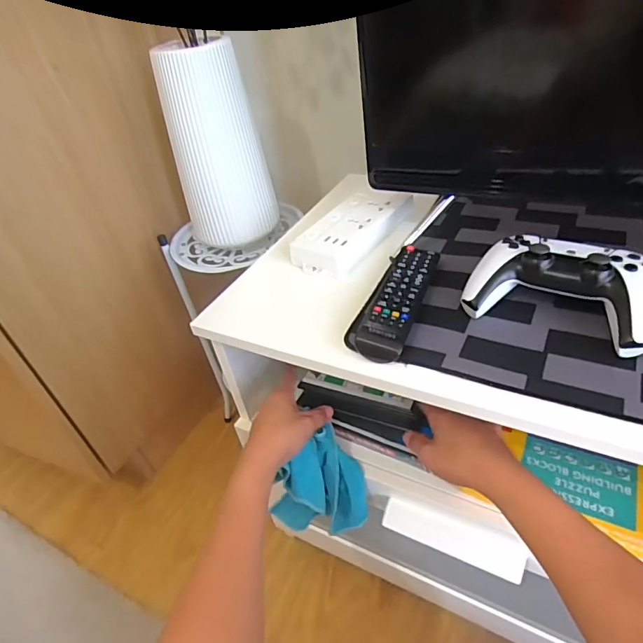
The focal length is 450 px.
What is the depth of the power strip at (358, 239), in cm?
57.3
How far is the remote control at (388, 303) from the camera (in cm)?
45.8
